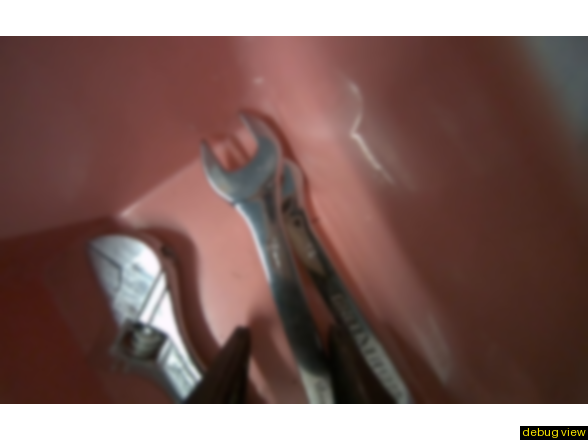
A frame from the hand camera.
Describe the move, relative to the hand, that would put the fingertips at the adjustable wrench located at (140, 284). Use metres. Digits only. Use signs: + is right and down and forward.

-0.067, -0.023, +0.006

